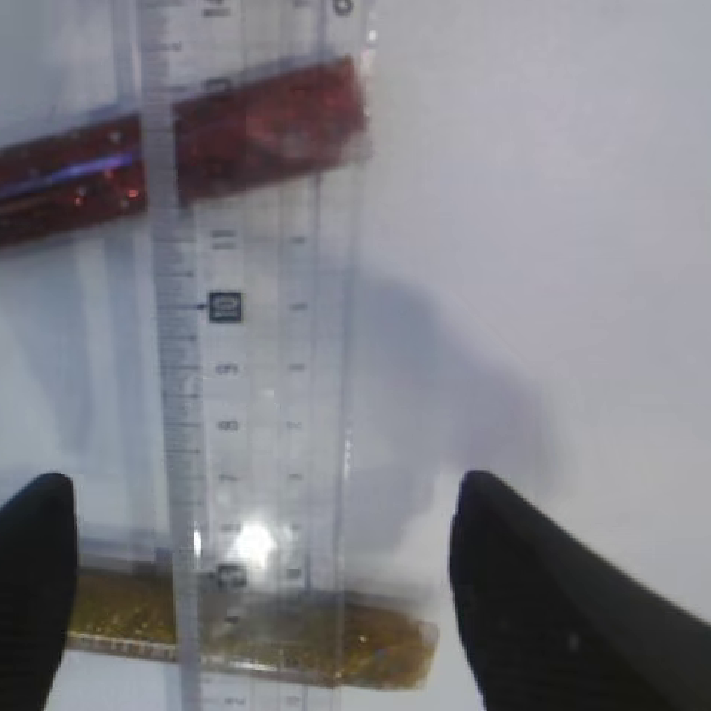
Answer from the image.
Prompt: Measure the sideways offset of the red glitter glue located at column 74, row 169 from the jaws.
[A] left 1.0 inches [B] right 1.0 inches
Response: [A]

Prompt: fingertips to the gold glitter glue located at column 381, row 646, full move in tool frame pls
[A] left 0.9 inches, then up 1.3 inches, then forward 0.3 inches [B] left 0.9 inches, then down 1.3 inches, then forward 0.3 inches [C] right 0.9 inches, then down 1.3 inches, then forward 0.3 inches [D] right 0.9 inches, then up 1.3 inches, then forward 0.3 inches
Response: [C]

